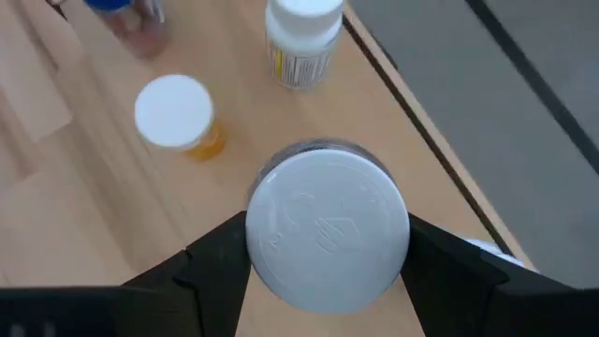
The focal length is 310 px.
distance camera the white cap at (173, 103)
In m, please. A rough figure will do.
That's 0.18 meters.
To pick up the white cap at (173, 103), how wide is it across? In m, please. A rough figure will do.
About 0.05 meters.
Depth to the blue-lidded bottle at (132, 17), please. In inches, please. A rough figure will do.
It's 8 inches away.
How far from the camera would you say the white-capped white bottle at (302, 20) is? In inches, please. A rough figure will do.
Roughly 7 inches from the viewpoint.
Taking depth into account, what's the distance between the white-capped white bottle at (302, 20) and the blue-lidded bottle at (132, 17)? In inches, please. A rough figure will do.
It's about 5 inches.
